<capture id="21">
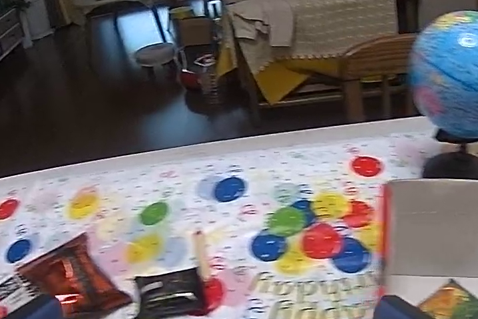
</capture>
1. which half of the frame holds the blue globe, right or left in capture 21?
right
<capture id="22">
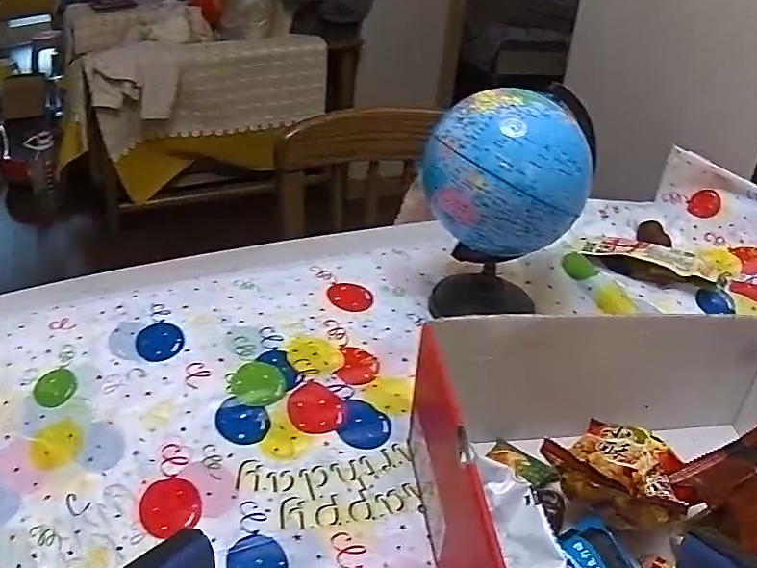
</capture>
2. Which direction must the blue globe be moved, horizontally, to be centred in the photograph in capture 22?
left
